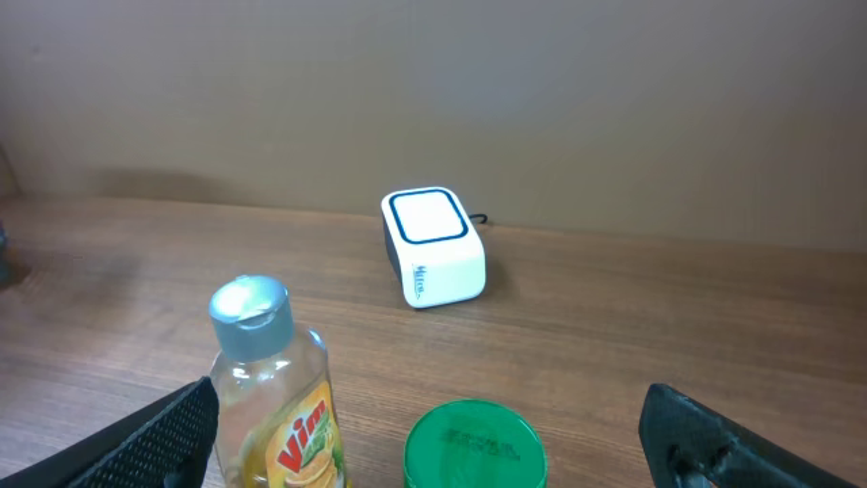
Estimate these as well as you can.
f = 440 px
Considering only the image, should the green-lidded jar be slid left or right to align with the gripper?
Left
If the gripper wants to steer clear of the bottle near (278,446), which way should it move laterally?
Right
